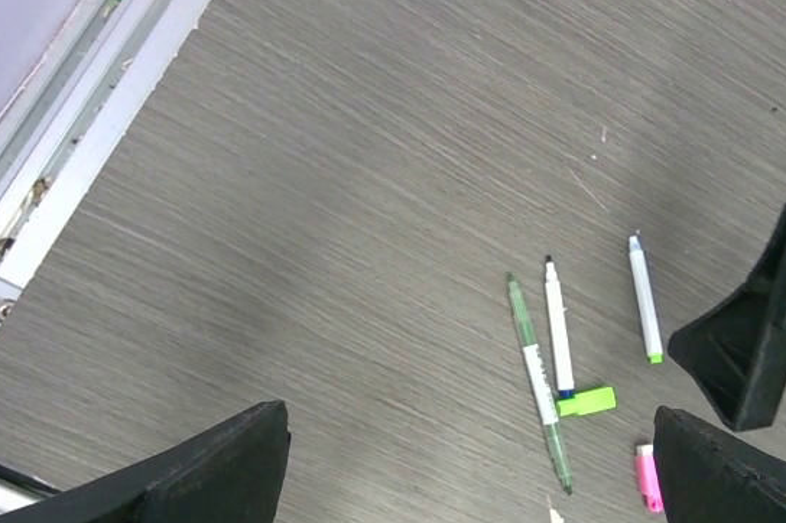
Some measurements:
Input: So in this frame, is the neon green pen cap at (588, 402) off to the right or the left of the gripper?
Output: right
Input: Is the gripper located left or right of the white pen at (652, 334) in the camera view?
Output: left
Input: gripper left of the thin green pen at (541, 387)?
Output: yes
